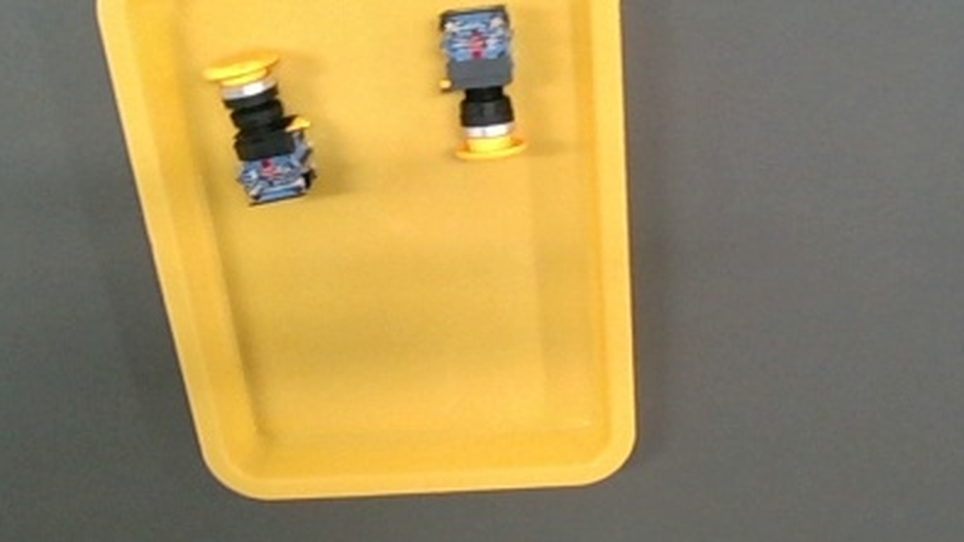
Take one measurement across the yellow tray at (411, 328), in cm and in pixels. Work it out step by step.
True size ≈ 26.6 cm
Edges: (147, 227), (624, 195)
Size in the image = √((624 − 147)² + (227 − 195)²) = 478 px
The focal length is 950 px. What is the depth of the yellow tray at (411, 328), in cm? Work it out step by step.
Distance = focal length × true size ÷ size in the image = 950 × 26.6 ÷ 478 = 52.9 cm
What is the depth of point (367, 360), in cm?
58.8
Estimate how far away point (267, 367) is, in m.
0.588
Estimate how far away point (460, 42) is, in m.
0.484
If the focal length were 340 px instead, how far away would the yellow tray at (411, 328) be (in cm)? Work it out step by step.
Distance = focal length × true size ÷ size in the image = 340 × 26.6 ÷ 478 = 18.9 cm
